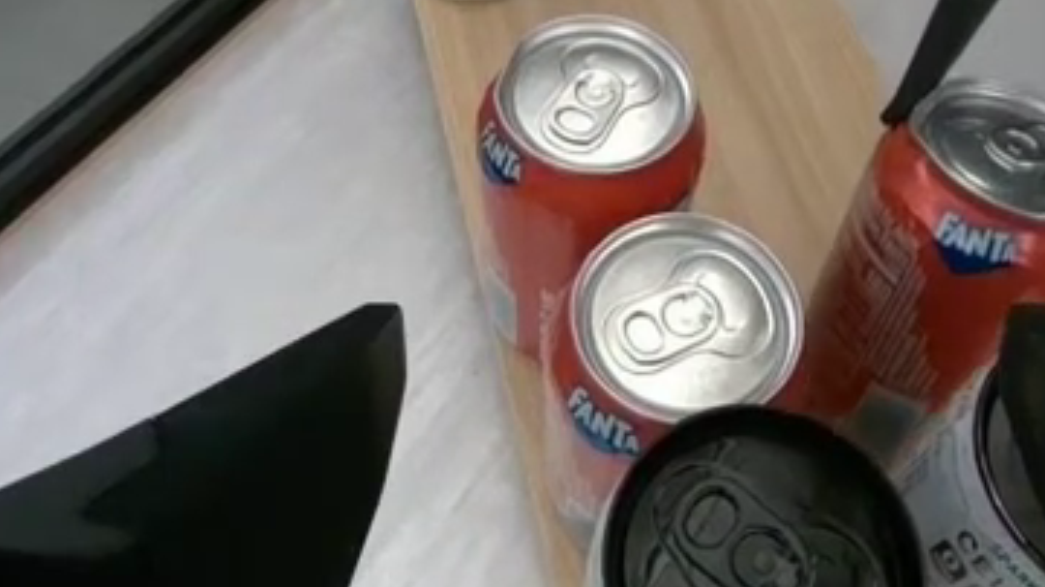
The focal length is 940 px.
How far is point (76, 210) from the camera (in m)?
0.405
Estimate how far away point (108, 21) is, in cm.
162.2
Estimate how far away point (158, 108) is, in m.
0.438
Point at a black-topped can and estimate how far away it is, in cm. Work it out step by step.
Pixel: (753, 553)
Edge pixels: (596, 549), (918, 549)
Size in pixels = 918 − 596 = 322 px
True size ≈ 5.4 cm
Depth = focal length × true size ÷ size in pixels = 940 × 5.4 ÷ 322 = 15.8 cm
